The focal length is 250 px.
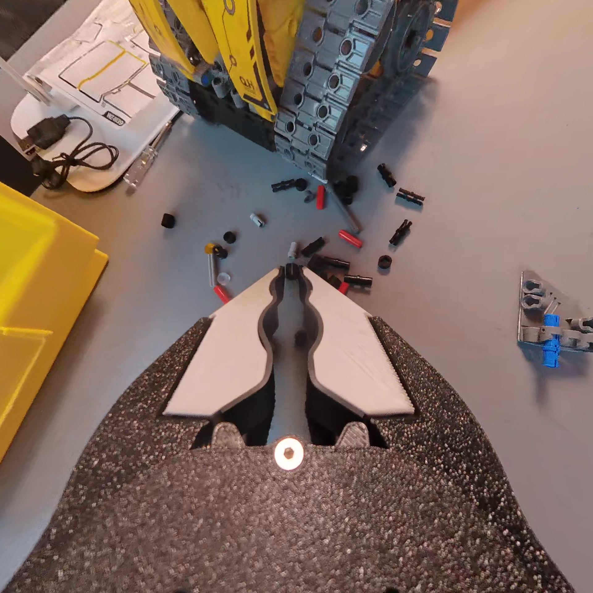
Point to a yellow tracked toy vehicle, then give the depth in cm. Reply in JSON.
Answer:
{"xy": [256, 48], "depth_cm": 10.0}

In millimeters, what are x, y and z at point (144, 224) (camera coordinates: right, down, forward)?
(-115, -55, 188)

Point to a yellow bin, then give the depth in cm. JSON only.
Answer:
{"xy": [38, 288], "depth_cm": 13.5}

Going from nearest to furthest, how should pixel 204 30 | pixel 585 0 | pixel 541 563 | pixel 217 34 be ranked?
pixel 541 563
pixel 217 34
pixel 204 30
pixel 585 0

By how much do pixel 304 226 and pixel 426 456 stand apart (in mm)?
138

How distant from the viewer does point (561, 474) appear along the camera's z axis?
11.2 centimetres

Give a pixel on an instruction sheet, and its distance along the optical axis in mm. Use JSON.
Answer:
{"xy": [96, 70], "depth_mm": 208}

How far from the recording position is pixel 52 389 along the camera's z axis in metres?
0.168

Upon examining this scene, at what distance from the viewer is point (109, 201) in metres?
0.199

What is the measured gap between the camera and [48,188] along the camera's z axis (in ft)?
0.682

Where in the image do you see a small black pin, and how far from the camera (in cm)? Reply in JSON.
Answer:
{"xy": [291, 270], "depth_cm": 15.3}

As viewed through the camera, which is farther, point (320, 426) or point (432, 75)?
point (432, 75)

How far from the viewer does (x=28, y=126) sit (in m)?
0.235

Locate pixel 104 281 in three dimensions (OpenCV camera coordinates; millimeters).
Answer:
(-140, -11, 182)

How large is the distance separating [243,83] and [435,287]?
144 mm

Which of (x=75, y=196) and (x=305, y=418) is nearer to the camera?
(x=305, y=418)

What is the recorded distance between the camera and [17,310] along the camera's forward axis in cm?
12.9

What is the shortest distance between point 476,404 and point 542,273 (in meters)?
0.078

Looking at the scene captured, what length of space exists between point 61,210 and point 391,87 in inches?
10.64

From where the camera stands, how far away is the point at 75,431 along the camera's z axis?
0.518 ft

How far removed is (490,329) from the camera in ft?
0.428

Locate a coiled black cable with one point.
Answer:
[80, 154]
